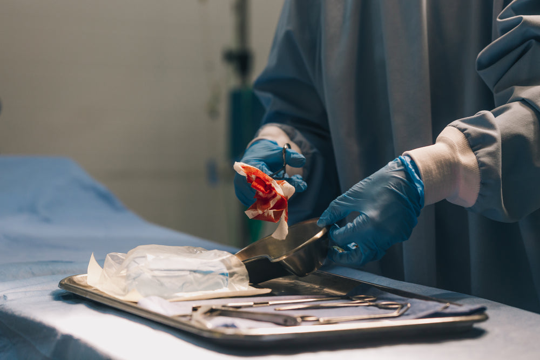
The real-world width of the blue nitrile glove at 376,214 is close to 3.5 in.
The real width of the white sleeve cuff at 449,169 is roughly 3.3 in.
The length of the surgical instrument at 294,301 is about 7.5 in.
